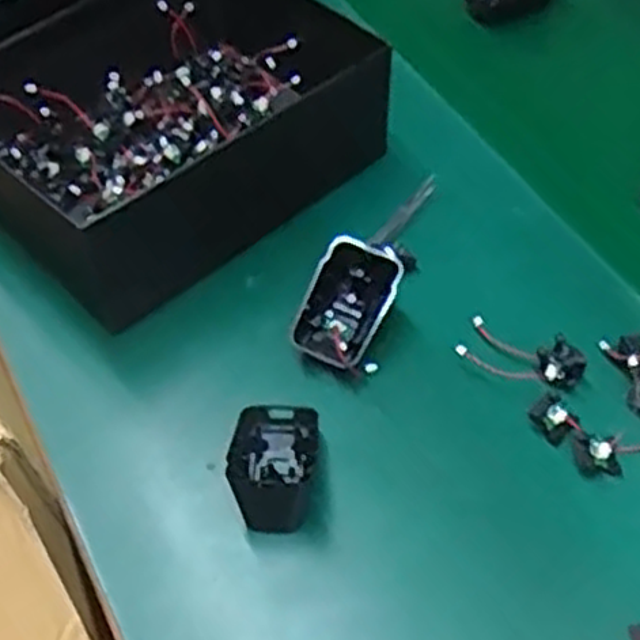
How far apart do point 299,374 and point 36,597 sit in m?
0.191

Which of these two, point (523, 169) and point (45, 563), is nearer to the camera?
point (45, 563)

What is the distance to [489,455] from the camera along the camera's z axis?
508mm

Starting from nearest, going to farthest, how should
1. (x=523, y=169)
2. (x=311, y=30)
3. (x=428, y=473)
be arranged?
1. (x=428, y=473)
2. (x=311, y=30)
3. (x=523, y=169)

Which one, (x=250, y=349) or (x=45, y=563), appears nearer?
(x=45, y=563)

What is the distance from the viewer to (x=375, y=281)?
55.0cm

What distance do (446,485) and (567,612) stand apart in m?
0.087

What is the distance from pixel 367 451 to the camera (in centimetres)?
51.3

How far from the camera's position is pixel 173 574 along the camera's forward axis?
46.8 centimetres

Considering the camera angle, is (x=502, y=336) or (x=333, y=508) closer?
(x=333, y=508)

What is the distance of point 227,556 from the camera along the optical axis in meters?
0.474

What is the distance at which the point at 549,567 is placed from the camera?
472 mm

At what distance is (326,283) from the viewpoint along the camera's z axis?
1.793 ft

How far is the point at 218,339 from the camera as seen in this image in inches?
22.13

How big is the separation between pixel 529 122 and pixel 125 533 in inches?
17.90

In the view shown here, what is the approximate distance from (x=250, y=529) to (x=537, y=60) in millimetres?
451

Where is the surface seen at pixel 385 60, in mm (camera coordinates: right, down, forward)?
(39, -158, 587)

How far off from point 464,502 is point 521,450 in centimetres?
4.3

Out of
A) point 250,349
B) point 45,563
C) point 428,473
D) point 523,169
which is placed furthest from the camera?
point 523,169

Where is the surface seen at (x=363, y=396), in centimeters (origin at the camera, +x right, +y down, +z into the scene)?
(2.5, 4.4, 53.5)

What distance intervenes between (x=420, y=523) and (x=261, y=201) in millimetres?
223

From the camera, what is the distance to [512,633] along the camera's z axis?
0.453 m

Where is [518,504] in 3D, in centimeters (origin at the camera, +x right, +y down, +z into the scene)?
(10.4, 9.7, 49.4)
